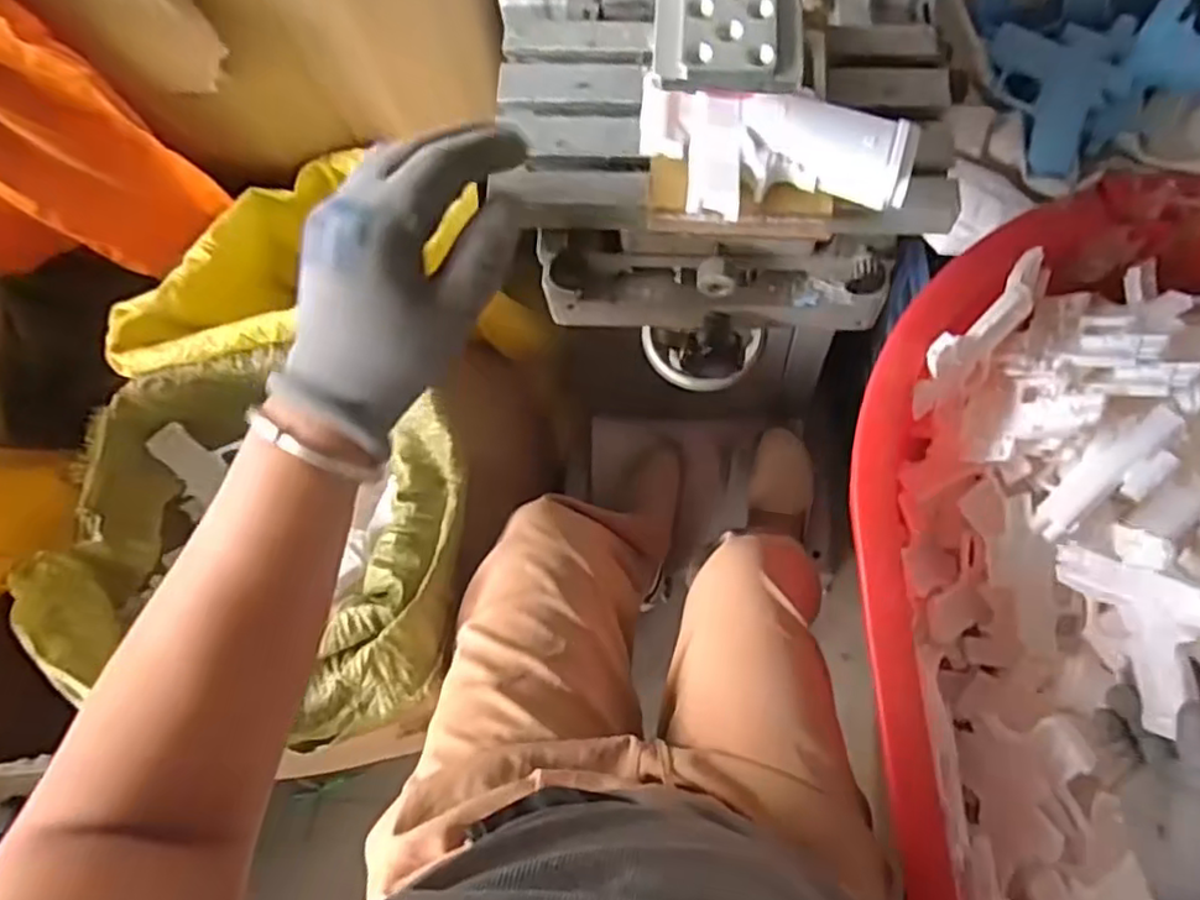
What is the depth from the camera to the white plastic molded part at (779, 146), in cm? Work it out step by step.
Edges: (639, 137), (912, 176)
Actual size across the line of sight ≈ 13.0 cm
Size in pixels = sqrt((912 - 639)^2 + (176 - 137)^2) = 276 px
Focal length ≈ 750 px
Depth = focal length * actual size / size in pixels = 750 * 13.0 / 276 = 35.3 cm
